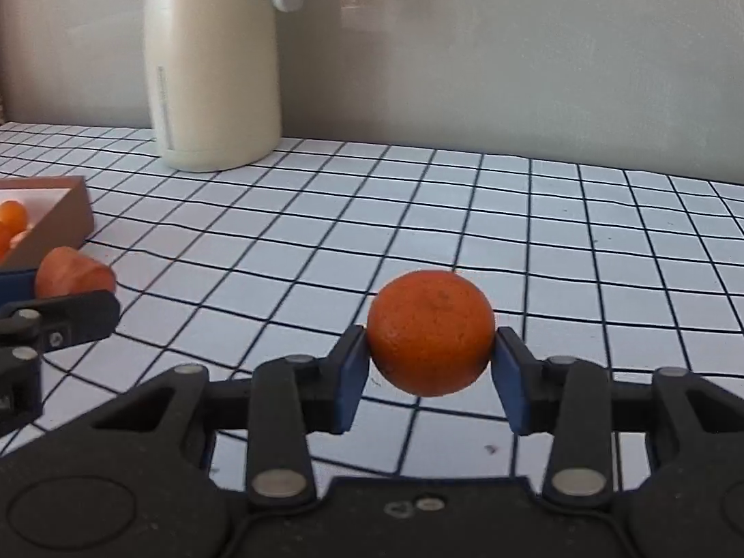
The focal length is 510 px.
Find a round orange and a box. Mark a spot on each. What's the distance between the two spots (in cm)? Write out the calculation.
Round orange: pixel (429, 322), depth ≈ 13.7 cm
Box: pixel (62, 211), depth ≈ 30.5 cm
Offset across the image ≈ 27.4 cm
Depth offset = 30.5 - 13.7 = 16.8 cm
Straight-line distance = sqrt(offset across the image^2 + depth offset^2) = sqrt(27.4^2 + 16.8^2) = 32.1 cm
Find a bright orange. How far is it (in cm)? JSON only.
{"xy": [13, 214], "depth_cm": 31.5}
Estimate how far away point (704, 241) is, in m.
0.369
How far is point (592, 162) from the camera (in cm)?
52.4
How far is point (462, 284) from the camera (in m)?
0.149
